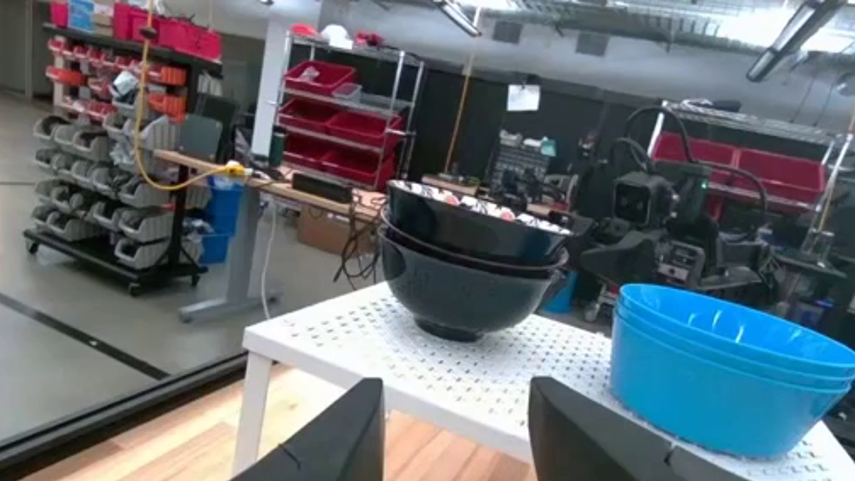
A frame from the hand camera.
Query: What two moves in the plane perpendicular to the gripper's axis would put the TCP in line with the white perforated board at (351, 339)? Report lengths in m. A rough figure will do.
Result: It's 0.04 m left and 0.06 m down in the gripper's frame.
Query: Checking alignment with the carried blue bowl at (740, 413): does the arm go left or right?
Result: Looks like right.
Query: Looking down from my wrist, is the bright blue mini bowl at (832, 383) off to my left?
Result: no
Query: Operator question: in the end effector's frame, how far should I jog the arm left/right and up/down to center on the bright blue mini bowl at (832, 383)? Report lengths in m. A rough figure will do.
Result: The in-plane displacement from the gripper axis to the bright blue mini bowl at (832, 383) amounts to 0.18 m right and 0.06 m down.
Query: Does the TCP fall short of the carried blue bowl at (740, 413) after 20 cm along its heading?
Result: no
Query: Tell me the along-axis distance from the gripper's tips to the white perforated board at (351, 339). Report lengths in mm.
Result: The white perforated board at (351, 339): 187 mm.
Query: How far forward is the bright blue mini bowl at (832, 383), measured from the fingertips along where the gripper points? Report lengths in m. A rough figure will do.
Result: 0.12 m or so.
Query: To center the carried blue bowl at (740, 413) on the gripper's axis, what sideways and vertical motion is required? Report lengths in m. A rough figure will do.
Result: To center the carried blue bowl at (740, 413) on the tool axis, the gripper moves 0.14 m right and 0.08 m down.
